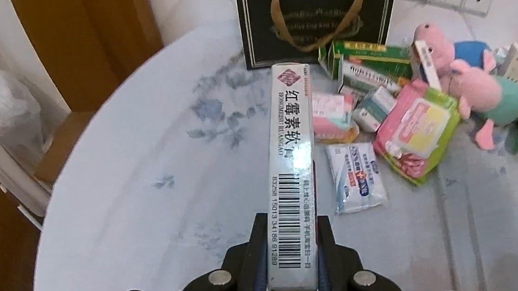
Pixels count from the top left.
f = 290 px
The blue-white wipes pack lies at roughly 15 inches from the camera.
